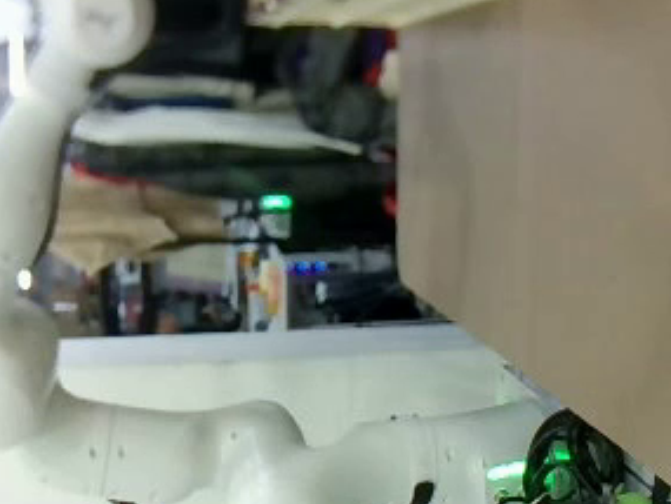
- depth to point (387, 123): 1851 mm
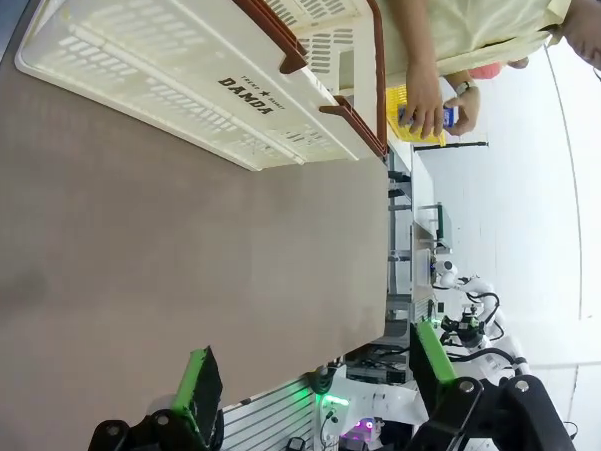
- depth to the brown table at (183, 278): 414 mm
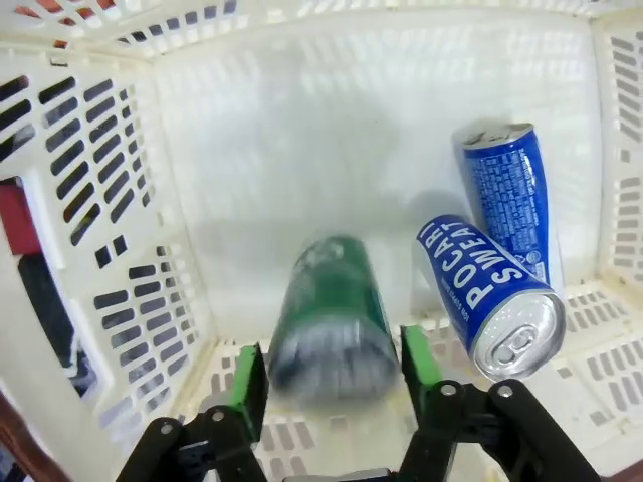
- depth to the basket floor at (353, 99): 237 mm
